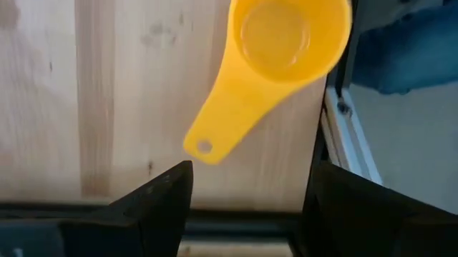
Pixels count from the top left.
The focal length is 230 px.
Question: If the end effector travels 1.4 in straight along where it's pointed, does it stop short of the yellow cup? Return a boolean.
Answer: true

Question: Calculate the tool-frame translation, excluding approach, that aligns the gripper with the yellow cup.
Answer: right: 1.2 in, up: 2.5 in

